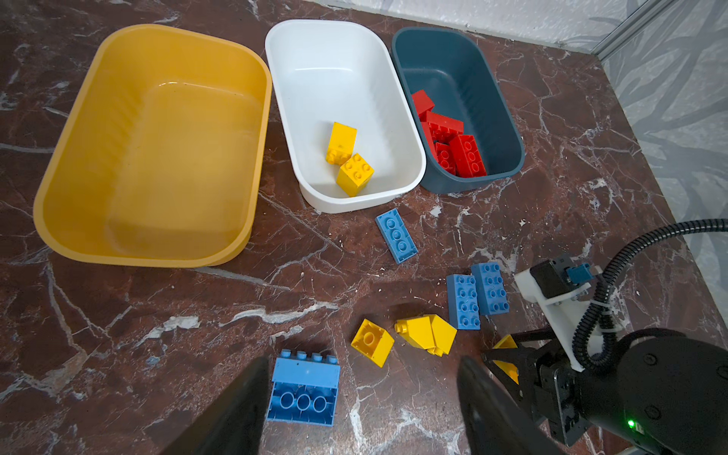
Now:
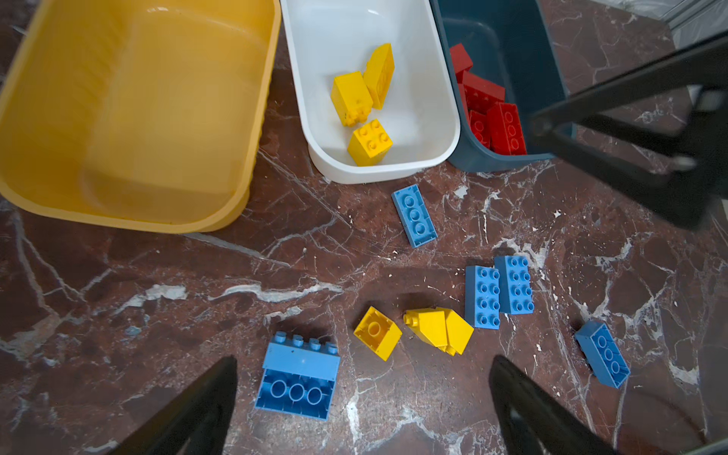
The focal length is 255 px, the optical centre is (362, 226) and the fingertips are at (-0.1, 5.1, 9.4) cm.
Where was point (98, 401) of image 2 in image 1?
[123, 429]
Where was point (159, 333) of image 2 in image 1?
[176, 360]
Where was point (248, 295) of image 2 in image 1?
[254, 319]
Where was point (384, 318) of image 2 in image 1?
[376, 328]
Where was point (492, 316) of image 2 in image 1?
[473, 317]
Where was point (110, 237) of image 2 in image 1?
[131, 277]
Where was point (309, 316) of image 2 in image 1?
[310, 333]
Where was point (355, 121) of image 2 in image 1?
[339, 159]
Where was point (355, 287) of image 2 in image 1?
[349, 303]
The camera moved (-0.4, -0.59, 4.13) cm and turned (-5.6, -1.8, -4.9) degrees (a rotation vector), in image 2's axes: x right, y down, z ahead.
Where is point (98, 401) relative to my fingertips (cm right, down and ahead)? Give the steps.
In image 1: (123, 429)
Lens distortion: small
Corrected for the turn = (123, 429) rotated by (5.6, 1.8, 4.9) degrees = (138, 368)
Shift in x = 138 - 98 = 40 px
Pixels from centre = 138 - 362 = -224 px
Depth = (focal length * move right - pixels from centre * move ahead) / shift = (255 * (-0.4) - (-224) * 4.13) / 40 = (-102 - (-925.12)) / 40 = 823.12 / 40 = 20.6 cm
Right of the camera: about -21.4 cm
Down from the camera: about 13.3 cm
From the fingertips = (right, down, depth) - fingertips = (-21.4, 13.3, 20.6) - (-0.1, 5.1, 9.4) = (-21.3, 8.2, 11.2) cm
Between the fingers? no
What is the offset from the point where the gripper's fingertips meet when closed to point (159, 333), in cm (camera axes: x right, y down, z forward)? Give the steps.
In image 1: (176, 360)
Lens distortion: small
Corrected for the turn = (176, 360) rotated by (5.6, 1.8, 4.9) degrees = (186, 312)
Shift in x = 186 - 159 = 27 px
Pixels from centre = 186 - 362 = -176 px
Depth = (focal length * move right - pixels from centre * move ahead) / shift = (255 * (-0.4) - (-176) * 4.13) / 27 = (-102 - (-726.88)) / 27 = 624.88 / 27 = 23.1 cm
Right of the camera: about -18.5 cm
Down from the camera: about 9.1 cm
From the fingertips = (right, down, depth) - fingertips = (-18.5, 9.1, 23.1) - (-0.1, 5.1, 9.4) = (-18.4, 4.0, 13.7) cm
Between the fingers? no
